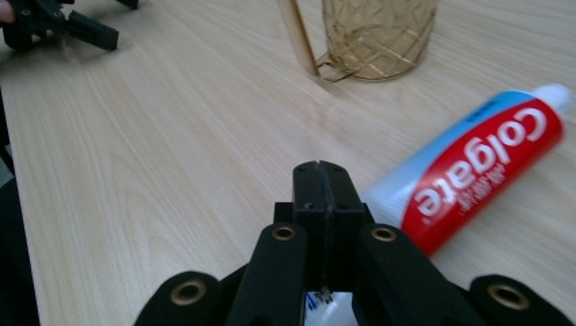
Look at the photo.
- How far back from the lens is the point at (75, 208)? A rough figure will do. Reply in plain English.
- About 20 cm.
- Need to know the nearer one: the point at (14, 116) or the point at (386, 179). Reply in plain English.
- Pretty sure it's the point at (386, 179).
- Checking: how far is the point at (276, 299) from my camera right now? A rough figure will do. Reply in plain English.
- About 5 cm.
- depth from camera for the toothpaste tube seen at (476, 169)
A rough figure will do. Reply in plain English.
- I'd say 12 cm.
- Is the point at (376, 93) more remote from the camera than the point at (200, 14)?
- No.
